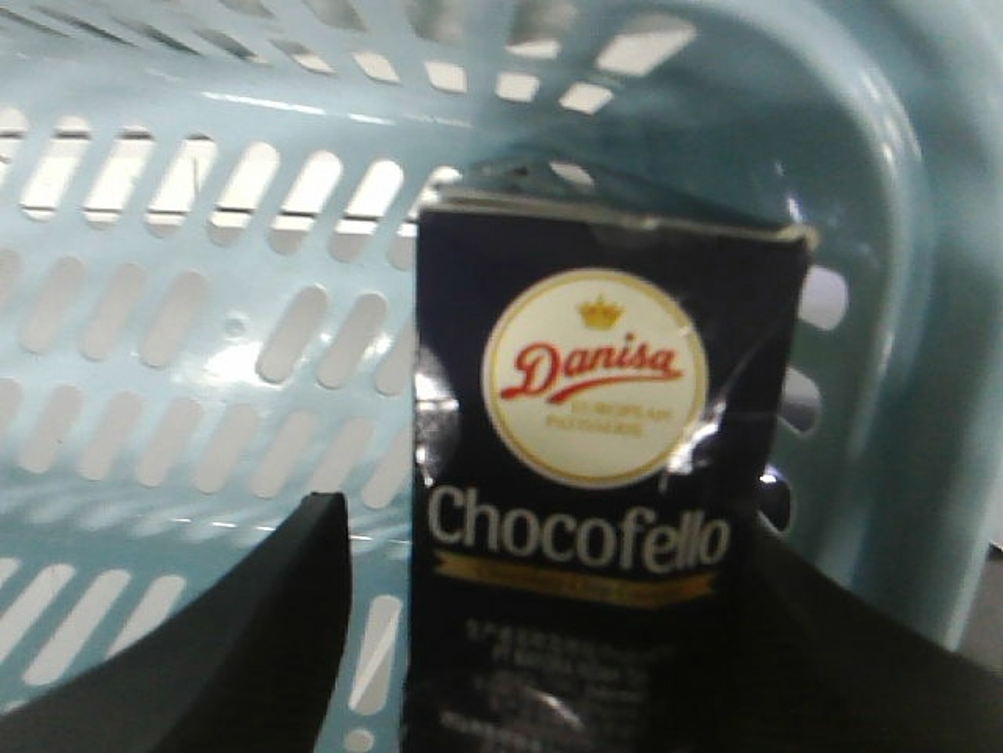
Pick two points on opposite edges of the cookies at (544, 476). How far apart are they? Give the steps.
Physical size ≈ 3.9 cm
Edge pixels: (416, 472), (756, 483)
Size in the image = √((756 - 416)² + (483 - 472)²) = 340 px
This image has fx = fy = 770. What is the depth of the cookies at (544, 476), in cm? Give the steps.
Depth = focal length · physical size / size in the image = 770 · 3.9 / 340 = 8.8 cm
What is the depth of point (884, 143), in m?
0.104
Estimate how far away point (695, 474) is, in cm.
8.5
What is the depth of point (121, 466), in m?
0.244
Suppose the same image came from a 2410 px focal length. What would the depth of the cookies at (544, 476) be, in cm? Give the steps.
Depth = focal length · physical size / size in the image = 2410 · 3.9 / 340 = 27.6 cm
